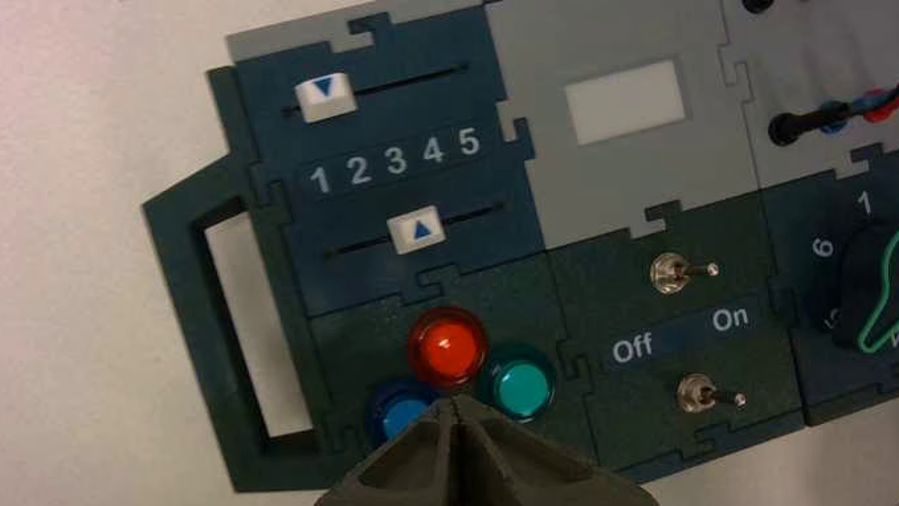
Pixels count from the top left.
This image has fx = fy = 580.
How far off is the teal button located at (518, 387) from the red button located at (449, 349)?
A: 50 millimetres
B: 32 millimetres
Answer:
B
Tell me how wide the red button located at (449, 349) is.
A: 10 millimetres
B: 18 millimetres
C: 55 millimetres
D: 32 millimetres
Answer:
D
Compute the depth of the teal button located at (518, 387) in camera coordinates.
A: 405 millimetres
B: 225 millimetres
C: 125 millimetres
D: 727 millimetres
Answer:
B
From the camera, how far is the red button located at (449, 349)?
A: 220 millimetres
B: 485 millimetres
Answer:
A
